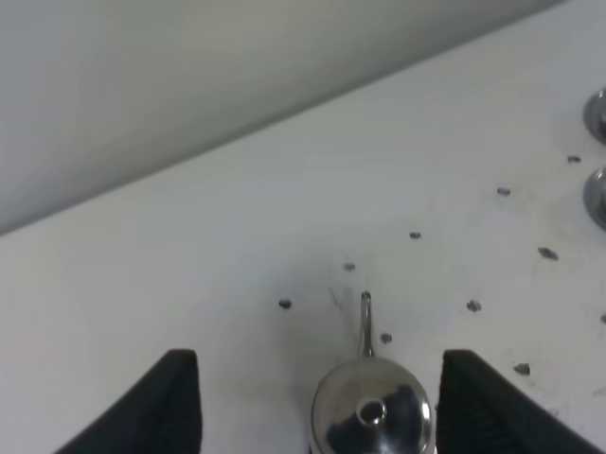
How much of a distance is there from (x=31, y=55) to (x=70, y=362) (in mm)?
272

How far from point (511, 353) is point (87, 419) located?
34.2cm

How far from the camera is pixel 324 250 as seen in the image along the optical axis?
52.8 cm

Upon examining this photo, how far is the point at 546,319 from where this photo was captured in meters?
0.46

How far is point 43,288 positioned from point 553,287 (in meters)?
0.46

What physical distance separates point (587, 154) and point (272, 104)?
339mm

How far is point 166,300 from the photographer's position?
520mm

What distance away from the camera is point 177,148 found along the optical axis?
0.66 metres

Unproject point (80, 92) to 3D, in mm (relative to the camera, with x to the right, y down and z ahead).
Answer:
(-218, -133, 557)

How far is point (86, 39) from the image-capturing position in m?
0.52

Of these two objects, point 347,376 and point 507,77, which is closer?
point 347,376

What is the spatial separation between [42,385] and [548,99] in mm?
552

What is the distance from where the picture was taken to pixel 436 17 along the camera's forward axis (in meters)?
0.69

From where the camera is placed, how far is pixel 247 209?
1.856ft

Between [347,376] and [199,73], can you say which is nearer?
[347,376]

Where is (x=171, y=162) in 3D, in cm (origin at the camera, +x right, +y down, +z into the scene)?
(-15.8, -7.9, 66.6)

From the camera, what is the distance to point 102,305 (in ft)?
1.73

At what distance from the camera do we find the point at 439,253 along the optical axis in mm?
511

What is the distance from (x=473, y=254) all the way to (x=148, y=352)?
0.965ft

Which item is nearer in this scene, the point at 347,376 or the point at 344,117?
the point at 347,376

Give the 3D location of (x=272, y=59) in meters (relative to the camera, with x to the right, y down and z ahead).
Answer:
(-0.039, -0.187, 0.626)
